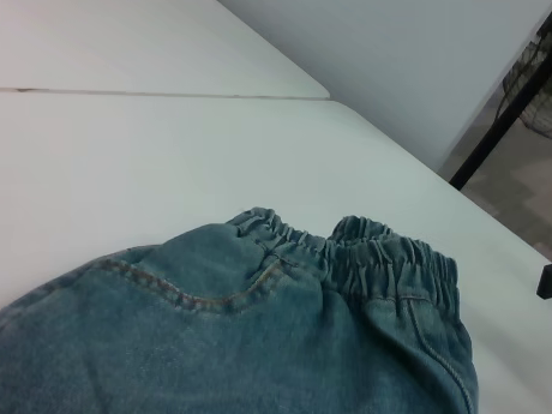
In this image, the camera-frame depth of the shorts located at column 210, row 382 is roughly 29.9 cm.
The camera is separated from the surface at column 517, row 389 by 50.8 cm.
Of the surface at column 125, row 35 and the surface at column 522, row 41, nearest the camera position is the surface at column 125, row 35.
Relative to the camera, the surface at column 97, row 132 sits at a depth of 50.5 cm.
